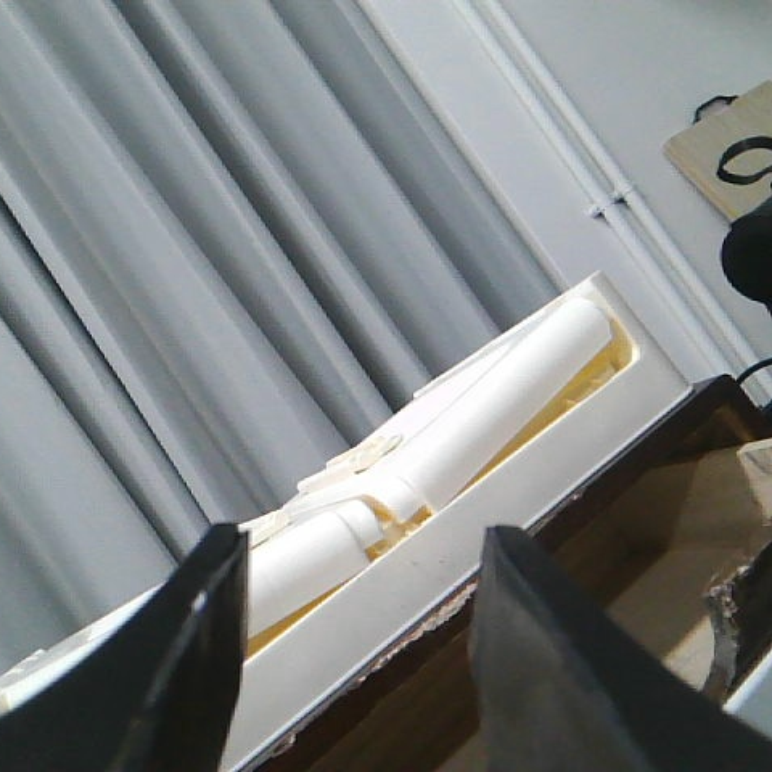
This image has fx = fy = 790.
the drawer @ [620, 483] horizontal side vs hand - Right
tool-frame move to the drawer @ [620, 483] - Right 0.113 m; down 0.099 m; forward 0.200 m
